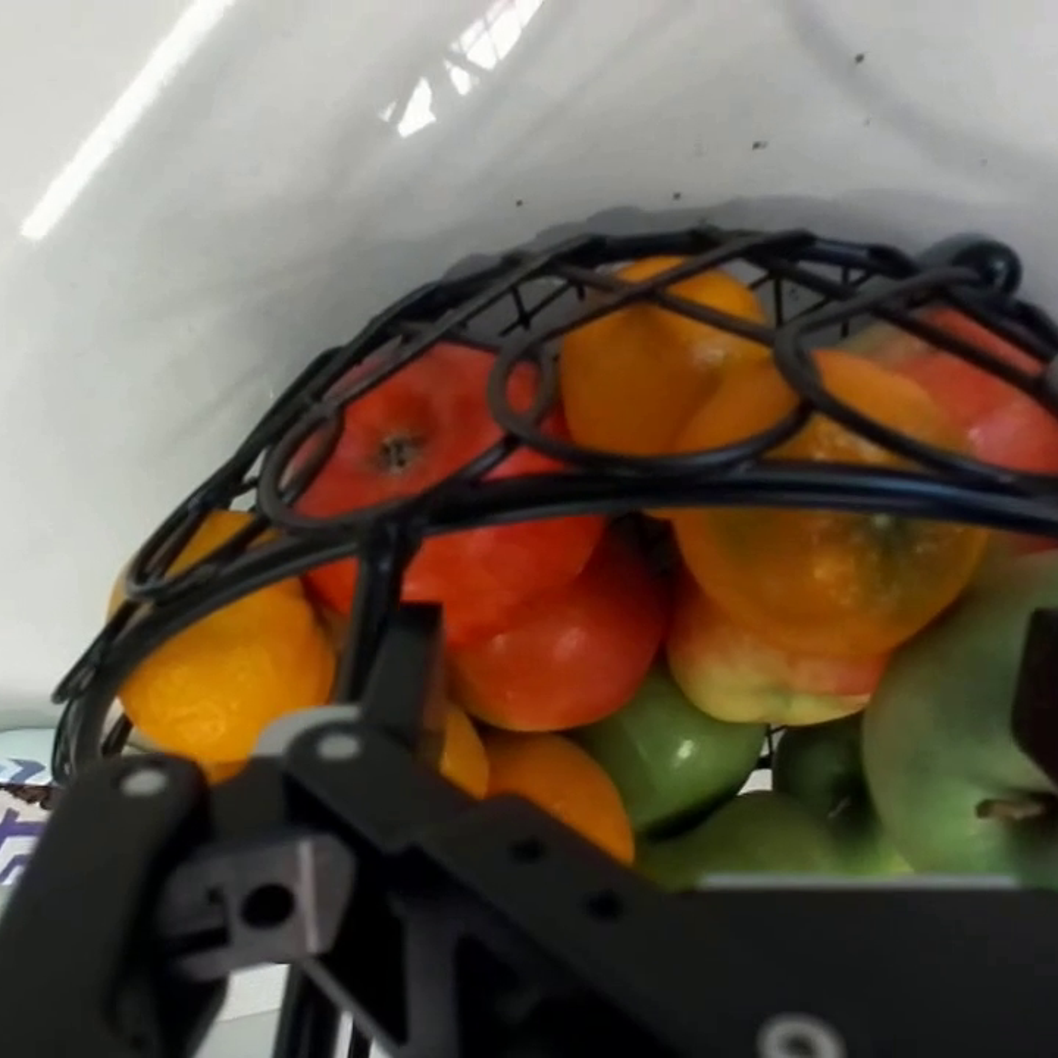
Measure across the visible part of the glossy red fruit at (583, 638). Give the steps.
Actual size ≈ 5.2 cm
Opposite edges: (475, 716), (667, 578)
Size in the image = √((667 - 475)² + (716 - 578)²) = 236 px
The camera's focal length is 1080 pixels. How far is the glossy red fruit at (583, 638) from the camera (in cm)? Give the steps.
Distance = focal length × actual size / size in the image = 1080 × 5.2 / 236 = 23.8 cm
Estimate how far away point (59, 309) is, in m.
0.273
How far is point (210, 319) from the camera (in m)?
0.272
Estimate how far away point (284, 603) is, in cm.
20.8
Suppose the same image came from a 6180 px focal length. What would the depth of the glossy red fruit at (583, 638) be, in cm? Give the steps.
Distance = focal length × actual size / size in the image = 6180 × 5.2 / 236 = 136.2 cm
